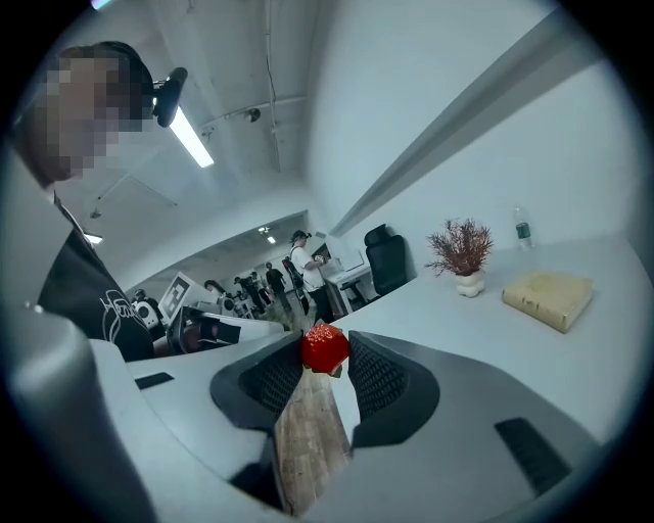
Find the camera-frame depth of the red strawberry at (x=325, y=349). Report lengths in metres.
0.10 m

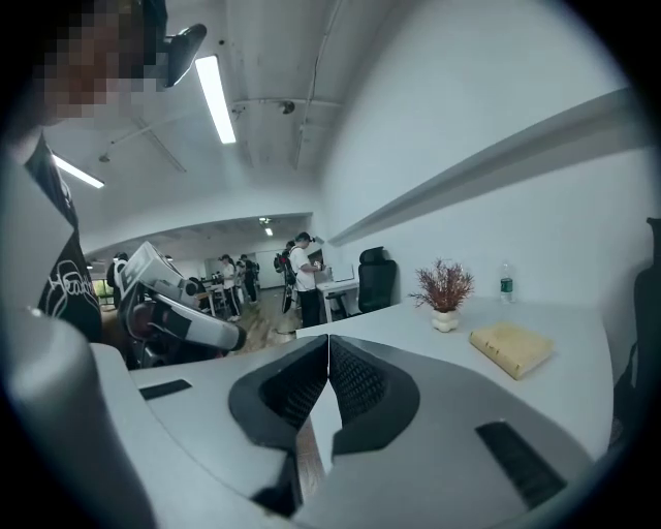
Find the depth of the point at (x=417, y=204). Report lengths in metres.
1.08 m

